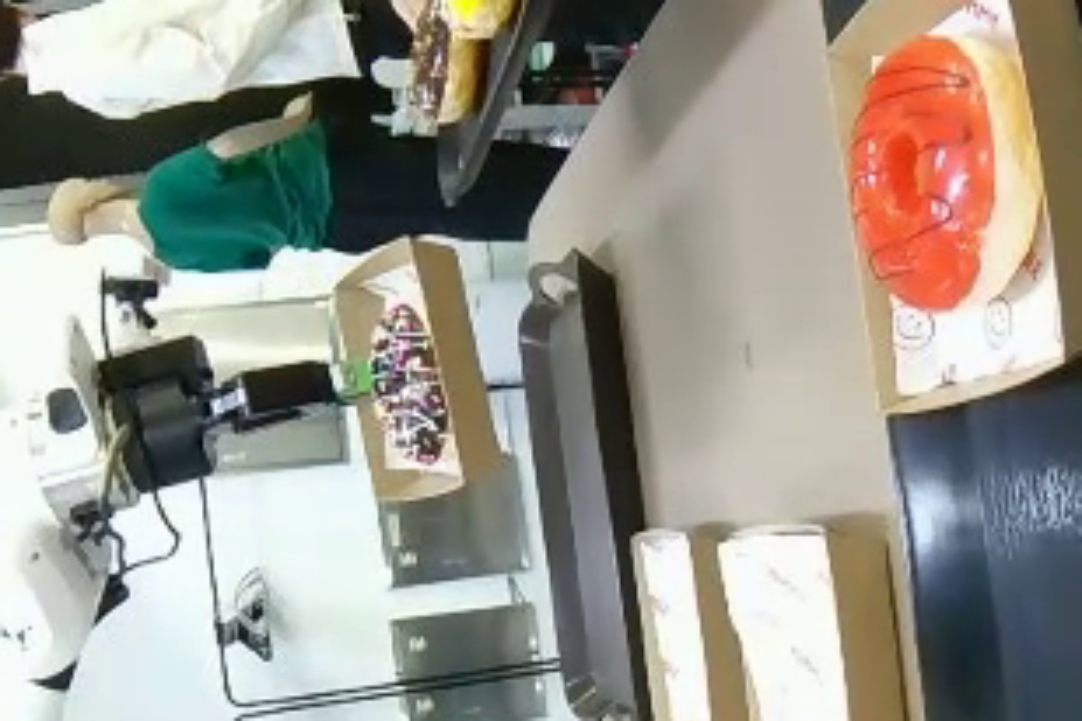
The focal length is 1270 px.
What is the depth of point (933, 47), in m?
0.382
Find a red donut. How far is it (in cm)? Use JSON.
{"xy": [943, 180], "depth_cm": 38.7}
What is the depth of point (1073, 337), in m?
0.337
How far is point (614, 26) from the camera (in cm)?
286.5
